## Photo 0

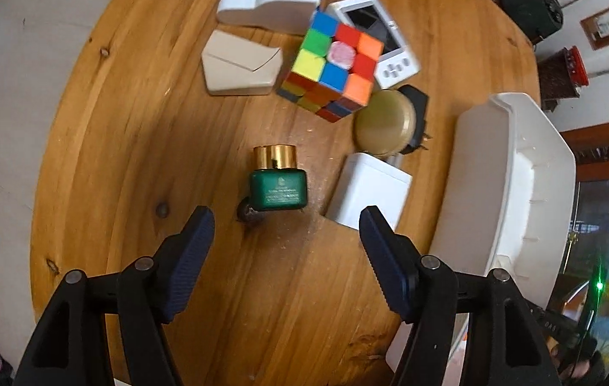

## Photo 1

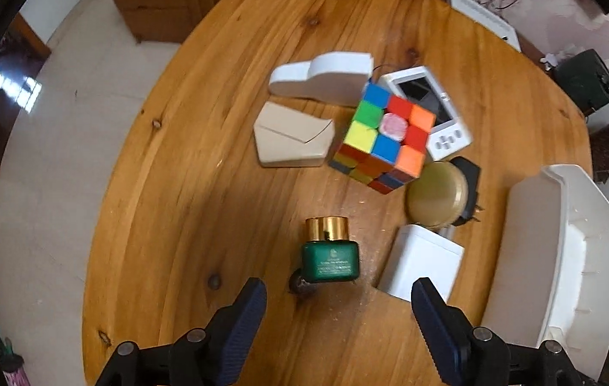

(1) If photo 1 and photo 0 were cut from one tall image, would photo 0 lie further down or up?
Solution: down
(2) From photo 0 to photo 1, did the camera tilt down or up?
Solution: up
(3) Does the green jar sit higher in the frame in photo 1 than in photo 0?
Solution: no
